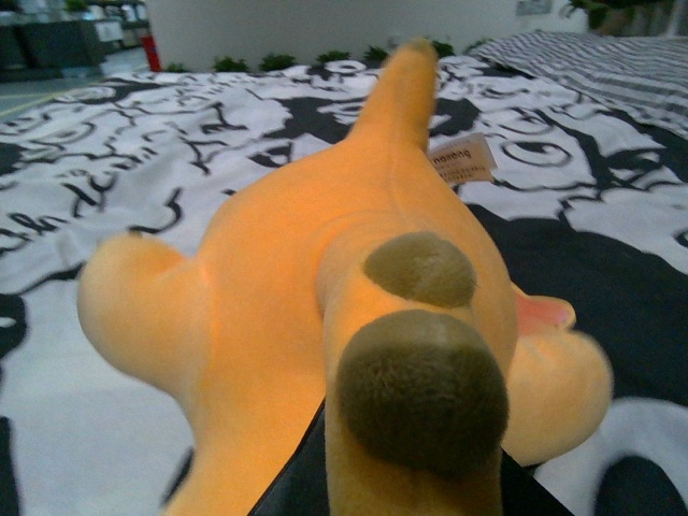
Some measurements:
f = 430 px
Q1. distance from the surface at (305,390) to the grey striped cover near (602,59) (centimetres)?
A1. 103 centimetres

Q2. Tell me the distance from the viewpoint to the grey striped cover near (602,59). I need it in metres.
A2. 0.86 metres

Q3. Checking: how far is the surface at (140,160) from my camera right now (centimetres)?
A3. 54 centimetres

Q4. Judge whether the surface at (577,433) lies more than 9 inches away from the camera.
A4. no

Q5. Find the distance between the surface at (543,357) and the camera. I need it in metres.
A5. 0.13 metres

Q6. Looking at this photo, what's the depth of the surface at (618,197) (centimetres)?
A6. 37 centimetres

